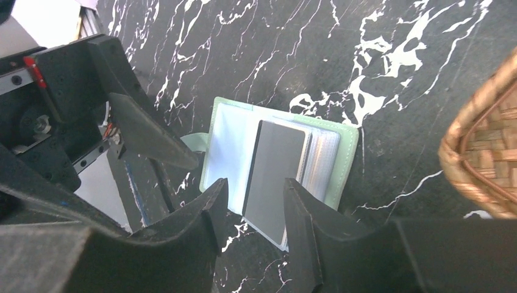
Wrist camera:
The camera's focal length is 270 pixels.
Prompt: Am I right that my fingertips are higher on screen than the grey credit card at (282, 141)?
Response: no

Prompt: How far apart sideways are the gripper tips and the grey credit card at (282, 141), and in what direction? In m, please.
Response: right 0.020m

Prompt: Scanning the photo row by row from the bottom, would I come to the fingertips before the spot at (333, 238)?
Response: no

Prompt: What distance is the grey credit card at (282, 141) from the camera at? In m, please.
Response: about 0.196m

